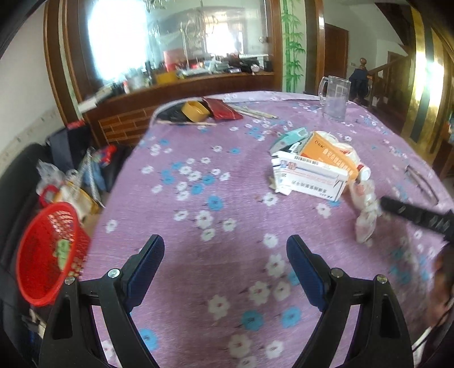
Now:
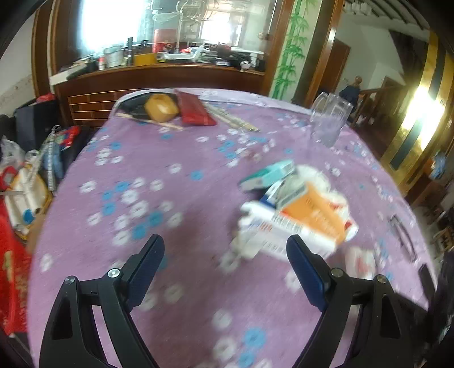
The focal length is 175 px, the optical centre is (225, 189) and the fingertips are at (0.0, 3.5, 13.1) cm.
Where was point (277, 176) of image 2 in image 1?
[295, 137]
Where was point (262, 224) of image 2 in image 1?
[288, 163]
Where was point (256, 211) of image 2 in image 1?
[282, 155]
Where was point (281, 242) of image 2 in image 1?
[306, 178]
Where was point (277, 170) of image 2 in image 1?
[294, 134]
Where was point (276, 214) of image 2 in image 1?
[297, 155]
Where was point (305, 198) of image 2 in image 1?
[314, 139]
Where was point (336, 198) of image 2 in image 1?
[345, 146]
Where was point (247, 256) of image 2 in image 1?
[283, 192]
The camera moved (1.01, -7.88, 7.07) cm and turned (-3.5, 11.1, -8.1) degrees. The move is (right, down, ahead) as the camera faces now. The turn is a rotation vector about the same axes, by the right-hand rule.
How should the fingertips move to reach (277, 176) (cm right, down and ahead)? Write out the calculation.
In image 1: (295, 137)
Lens distortion: too large to triangulate
Depth ≈ 23.5 cm
Right of the camera = (x - centre x) * depth / focal length = (277 - 225) * 23.5 / 175 = 7.0 cm
Down from the camera = (y - centre y) * depth / focal length = (176 - 189) * 23.5 / 175 = -1.7 cm
From the fingertips = (right, down, depth) - fingertips = (7.0, -1.7, 23.5) - (0.0, 3.5, 13.1) = (7.0, -5.2, 10.4) cm
Would closing now pinch that exact spot? no
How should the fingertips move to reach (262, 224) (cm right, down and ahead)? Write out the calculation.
In image 1: (288, 163)
Lens distortion: small
Without the rotation = (288, 163) rotated by (3.5, -11.1, 8.1) degrees = (256, 160)
Disparity in y = 160 - 224 = -64 px
Pixels from centre = 160 - 189 = -29 px
Depth = (focal length * move down - pixels from centre * move ahead) / disparity = (175 * (-7.88) - (-29) * 7.07) / (-64) = (-1379 - (-205.03)) / (-64) = -1173.97 / (-64) = 18.3 cm
Right of the camera ≈ 4.0 cm
Down from the camera ≈ 3.8 cm
From the fingertips = (right, down, depth) - fingertips = (4.0, 3.8, 18.3) - (0.0, 3.5, 13.1) = (4.0, 0.3, 5.2) cm
Would closing now pinch that exact spot? no
